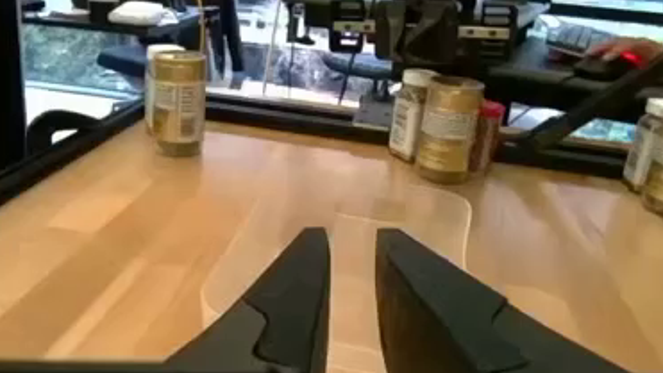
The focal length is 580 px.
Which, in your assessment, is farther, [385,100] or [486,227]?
[385,100]

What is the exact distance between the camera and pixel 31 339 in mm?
347

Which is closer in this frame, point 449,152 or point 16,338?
point 16,338

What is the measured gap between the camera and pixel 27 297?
38.4cm

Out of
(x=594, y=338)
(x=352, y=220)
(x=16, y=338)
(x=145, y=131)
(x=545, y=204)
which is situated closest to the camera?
(x=16, y=338)

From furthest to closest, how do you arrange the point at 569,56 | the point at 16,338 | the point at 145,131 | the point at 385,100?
1. the point at 569,56
2. the point at 385,100
3. the point at 145,131
4. the point at 16,338

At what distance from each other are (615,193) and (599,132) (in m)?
0.208

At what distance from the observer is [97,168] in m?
0.593

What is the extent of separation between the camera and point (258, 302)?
74 millimetres

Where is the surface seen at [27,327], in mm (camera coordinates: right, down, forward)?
(-194, 90, 356)

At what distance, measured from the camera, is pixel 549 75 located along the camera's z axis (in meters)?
1.001

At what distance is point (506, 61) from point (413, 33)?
1.653 ft

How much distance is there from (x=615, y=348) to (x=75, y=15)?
2.164m

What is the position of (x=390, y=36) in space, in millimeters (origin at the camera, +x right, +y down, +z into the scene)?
(56, -146, 562)

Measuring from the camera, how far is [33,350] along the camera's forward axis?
13.28 inches

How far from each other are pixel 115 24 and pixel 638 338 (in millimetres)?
1981

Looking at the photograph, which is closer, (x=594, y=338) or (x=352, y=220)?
(x=594, y=338)

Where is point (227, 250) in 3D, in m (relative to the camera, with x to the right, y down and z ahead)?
(-0.086, 0.052, 0.471)

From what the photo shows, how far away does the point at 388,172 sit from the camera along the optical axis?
0.673 metres

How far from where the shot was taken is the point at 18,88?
1368 mm

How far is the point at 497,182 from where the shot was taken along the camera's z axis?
0.681 m

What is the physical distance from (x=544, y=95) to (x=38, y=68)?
10.984ft

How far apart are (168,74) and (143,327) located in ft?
1.122
